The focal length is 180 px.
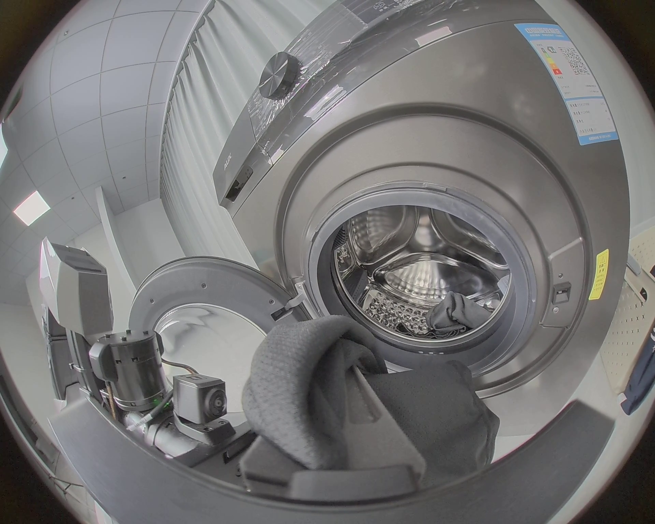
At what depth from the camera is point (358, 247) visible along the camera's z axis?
59.1cm

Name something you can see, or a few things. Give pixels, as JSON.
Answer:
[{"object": "plain white wall", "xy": [143, 235]}]

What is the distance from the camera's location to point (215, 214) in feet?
4.850

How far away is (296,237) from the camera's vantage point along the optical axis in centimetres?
28.8

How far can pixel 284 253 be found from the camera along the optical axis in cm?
32.6

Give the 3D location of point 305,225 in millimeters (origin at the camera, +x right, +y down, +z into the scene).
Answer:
(-35, -55, 263)

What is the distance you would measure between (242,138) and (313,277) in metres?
0.254

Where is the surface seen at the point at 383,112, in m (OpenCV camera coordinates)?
(0.050, -0.134, 0.125)

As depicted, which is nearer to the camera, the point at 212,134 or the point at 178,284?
the point at 178,284

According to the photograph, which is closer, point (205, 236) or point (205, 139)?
point (205, 139)

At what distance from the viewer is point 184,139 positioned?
1.327 meters

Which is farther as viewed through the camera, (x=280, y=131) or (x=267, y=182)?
(x=267, y=182)

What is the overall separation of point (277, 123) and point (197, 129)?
174.7 cm

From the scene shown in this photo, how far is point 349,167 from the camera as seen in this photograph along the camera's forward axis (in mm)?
181

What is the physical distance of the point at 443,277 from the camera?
0.473 meters

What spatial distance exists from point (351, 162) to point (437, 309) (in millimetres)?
332

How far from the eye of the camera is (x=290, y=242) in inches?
11.90

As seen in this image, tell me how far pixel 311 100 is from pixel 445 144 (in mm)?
139
